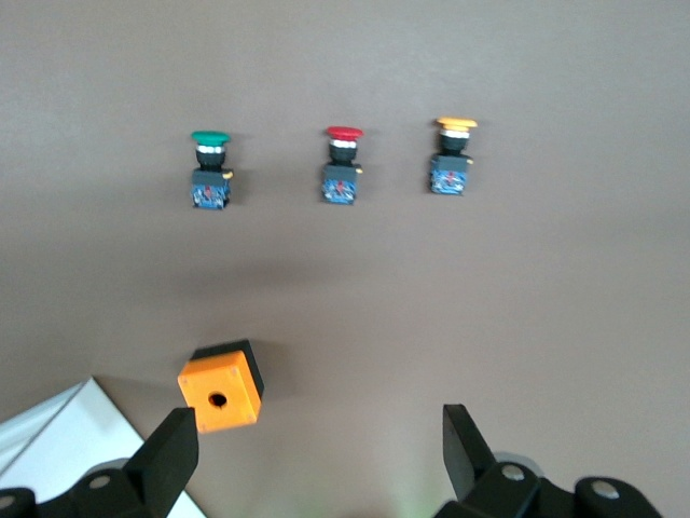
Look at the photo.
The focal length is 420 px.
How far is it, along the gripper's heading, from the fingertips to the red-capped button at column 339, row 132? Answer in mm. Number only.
278
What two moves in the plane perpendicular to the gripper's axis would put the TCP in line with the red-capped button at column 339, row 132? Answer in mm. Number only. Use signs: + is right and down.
5, -158
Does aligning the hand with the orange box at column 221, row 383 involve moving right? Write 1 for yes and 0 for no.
0
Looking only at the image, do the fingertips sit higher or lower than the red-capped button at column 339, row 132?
lower
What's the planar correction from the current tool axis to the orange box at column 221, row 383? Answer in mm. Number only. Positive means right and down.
-129, 114
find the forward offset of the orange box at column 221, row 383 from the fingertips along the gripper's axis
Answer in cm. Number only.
29.7
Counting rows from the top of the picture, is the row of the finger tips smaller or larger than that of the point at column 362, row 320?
larger
